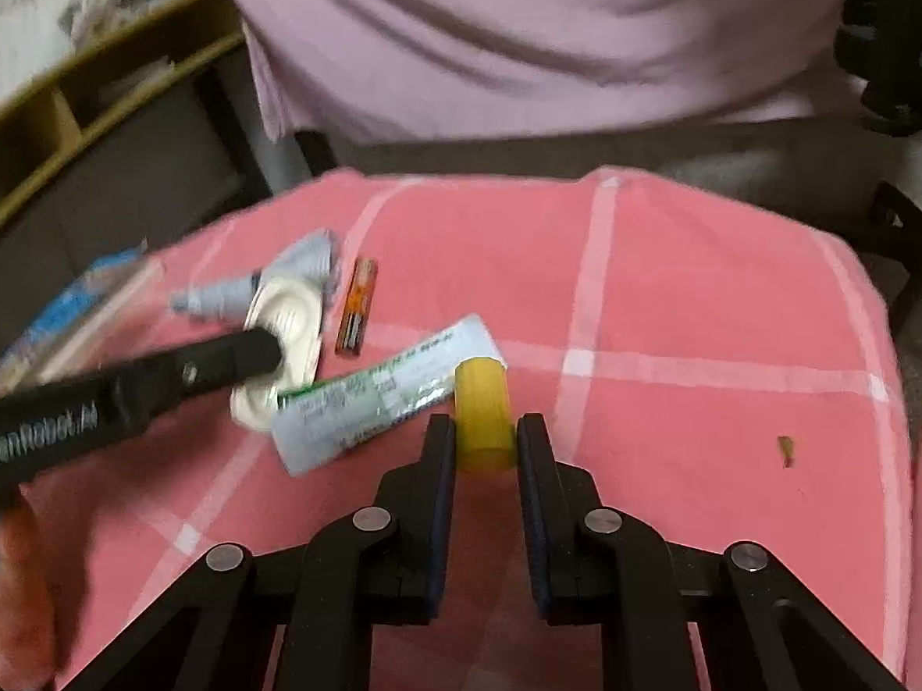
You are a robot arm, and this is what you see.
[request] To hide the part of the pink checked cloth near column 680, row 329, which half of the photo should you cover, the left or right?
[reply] Right.
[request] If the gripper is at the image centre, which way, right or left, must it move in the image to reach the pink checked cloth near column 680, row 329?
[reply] Right.
